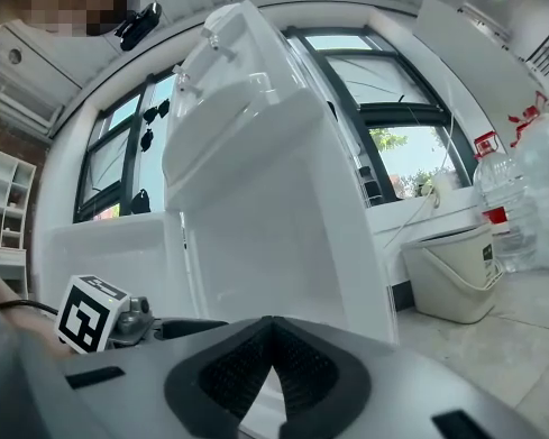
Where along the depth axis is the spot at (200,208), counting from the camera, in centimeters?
Approx. 27.5 cm.
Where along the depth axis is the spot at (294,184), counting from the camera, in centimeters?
Approx. 18.7 cm.
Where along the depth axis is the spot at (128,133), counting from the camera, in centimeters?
Approx. 125.4 cm.
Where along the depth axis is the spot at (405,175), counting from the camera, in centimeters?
Approx. 91.5 cm.
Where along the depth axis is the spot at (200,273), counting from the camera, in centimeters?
Approx. 27.2 cm.
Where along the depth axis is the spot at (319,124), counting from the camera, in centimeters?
Approx. 15.6 cm.
